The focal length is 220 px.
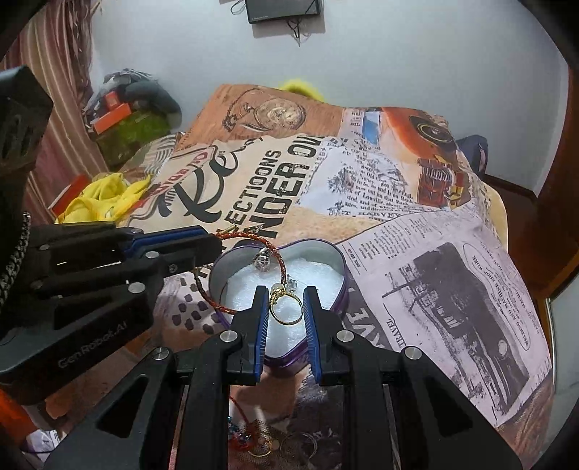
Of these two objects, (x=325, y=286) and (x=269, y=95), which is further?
(x=269, y=95)

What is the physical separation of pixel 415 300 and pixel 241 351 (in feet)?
0.469

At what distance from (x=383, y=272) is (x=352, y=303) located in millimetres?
40

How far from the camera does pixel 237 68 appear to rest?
107.3 centimetres

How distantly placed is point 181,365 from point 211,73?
1603mm

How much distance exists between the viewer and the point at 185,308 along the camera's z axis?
17.4 centimetres

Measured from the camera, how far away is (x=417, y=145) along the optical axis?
0.440 m

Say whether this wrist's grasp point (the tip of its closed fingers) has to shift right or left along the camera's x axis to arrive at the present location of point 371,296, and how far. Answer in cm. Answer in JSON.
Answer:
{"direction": "right", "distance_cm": 6.9}

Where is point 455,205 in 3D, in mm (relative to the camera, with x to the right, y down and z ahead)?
(249, -48, 248)

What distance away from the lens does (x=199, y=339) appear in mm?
152

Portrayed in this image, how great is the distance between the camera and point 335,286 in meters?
0.149

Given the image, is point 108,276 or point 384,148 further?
point 384,148

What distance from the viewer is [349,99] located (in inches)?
43.01

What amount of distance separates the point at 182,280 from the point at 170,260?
0.351 ft

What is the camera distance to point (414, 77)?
2.782 ft

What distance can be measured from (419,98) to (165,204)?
1403 millimetres

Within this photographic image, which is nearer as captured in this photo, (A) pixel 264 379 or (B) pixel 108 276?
(B) pixel 108 276

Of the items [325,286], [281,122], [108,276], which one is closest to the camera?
[108,276]

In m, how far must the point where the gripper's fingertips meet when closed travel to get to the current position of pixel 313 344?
0.053

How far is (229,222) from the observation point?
24.7 centimetres

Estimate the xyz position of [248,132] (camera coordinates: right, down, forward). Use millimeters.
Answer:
(-76, -238, 459)

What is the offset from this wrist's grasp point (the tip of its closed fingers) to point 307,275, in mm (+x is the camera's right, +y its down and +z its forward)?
(18, -10, 33)

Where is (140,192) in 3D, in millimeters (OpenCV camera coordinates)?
(-359, -117, 477)

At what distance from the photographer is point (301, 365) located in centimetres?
12.9

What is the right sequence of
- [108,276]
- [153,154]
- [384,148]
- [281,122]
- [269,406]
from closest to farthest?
[108,276], [269,406], [384,148], [281,122], [153,154]

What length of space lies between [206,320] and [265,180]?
0.613 ft

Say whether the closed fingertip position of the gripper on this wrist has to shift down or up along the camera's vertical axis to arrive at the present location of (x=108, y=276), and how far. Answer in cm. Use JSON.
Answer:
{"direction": "up", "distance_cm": 2.1}
